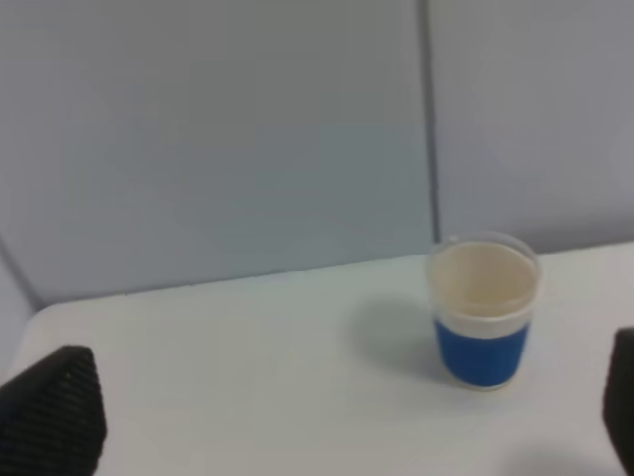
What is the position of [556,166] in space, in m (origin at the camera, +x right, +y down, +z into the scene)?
(0.180, -0.053, 0.463)

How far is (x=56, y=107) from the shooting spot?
1.372 feet

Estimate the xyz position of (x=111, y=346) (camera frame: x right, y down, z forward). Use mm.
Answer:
(-157, 83, 473)

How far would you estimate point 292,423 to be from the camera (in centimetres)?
39.4

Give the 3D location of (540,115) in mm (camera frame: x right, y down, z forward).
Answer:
(157, -86, 434)

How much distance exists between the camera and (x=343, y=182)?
46.5cm

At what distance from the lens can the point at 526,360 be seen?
1.342 ft

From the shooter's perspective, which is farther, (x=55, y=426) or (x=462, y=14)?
(x=462, y=14)

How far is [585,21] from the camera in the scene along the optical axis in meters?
0.39

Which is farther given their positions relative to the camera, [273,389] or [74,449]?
[273,389]

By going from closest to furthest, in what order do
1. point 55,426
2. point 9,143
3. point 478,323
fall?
point 55,426
point 478,323
point 9,143

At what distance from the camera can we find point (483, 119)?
1.426ft

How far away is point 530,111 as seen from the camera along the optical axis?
0.43m

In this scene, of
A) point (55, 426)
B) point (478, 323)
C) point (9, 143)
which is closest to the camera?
point (55, 426)

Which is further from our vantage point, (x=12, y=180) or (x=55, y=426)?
(x=12, y=180)

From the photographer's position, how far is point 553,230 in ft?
1.65

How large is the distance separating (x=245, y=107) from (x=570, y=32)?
0.22 meters

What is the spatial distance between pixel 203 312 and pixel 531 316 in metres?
0.26

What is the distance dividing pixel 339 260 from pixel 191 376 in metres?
0.15

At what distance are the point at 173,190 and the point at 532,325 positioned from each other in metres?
0.28

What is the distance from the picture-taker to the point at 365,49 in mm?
398

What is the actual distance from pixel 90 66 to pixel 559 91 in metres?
0.31

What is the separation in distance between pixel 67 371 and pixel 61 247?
0.42 metres
